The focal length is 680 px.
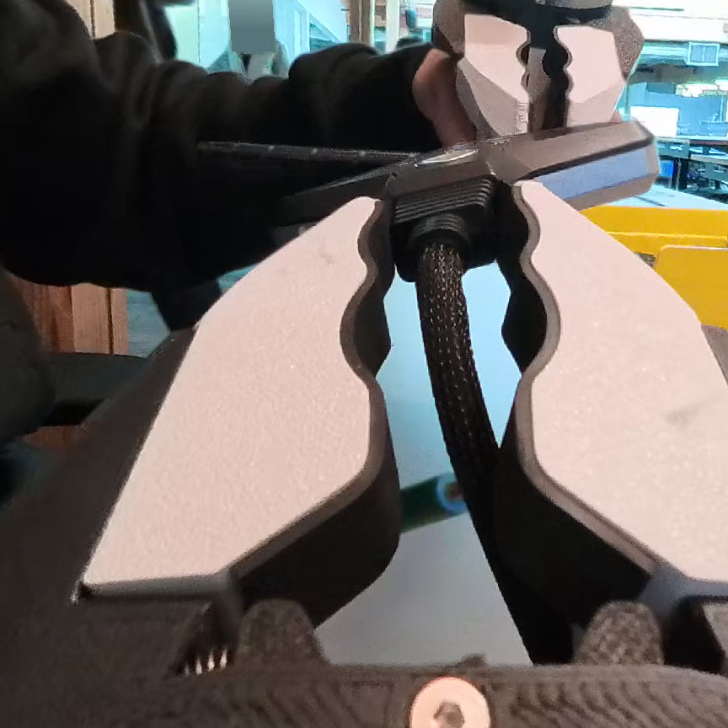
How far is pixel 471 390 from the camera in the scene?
112mm

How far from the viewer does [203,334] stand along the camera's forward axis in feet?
0.317

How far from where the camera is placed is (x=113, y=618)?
0.069m

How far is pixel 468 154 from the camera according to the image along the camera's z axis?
15.1 centimetres

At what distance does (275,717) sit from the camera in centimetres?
5.7

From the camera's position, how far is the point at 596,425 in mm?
79

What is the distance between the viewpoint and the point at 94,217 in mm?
430

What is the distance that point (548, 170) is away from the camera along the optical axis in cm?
15.2
